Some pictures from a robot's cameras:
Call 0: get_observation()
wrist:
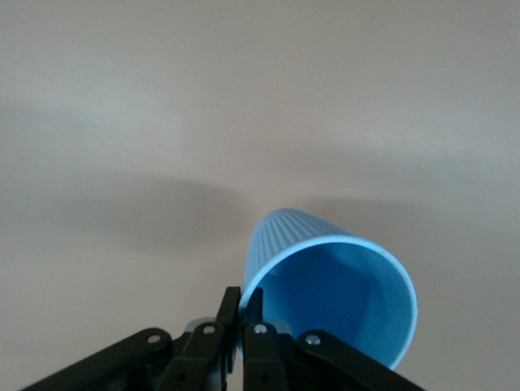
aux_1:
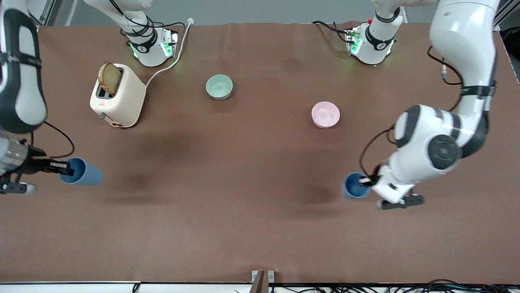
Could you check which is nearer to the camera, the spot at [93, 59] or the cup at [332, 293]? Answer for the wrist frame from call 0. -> cup at [332, 293]
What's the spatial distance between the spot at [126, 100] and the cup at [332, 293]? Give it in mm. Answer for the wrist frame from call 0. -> 252
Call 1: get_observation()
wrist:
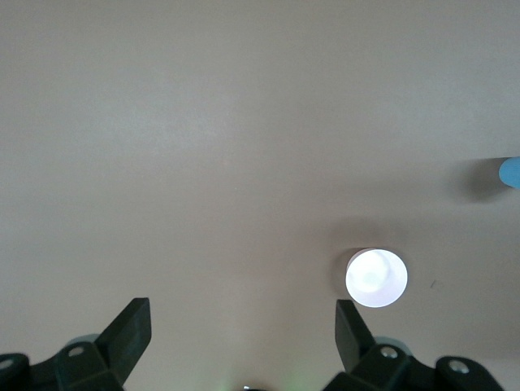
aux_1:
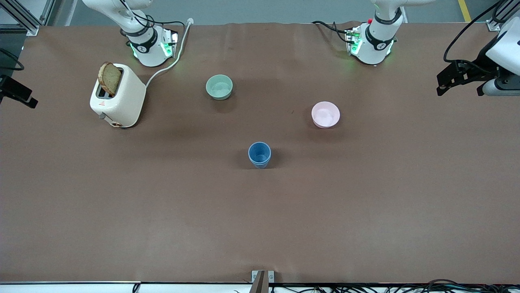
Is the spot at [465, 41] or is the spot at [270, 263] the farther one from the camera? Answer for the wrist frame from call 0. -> spot at [465, 41]
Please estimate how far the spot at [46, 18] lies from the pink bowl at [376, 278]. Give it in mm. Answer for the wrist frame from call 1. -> 824
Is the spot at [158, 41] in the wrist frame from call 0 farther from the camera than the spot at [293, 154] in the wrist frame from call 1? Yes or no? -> no
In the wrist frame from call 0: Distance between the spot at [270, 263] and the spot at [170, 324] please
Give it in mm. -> 269
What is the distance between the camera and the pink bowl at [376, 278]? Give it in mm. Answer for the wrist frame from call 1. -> 650
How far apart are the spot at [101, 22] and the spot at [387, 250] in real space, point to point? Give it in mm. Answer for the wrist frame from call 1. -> 716
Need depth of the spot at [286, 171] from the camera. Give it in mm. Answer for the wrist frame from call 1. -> 624
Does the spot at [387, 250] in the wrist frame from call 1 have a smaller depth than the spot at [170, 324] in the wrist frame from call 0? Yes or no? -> no
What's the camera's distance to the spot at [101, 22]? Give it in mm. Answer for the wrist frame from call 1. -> 592
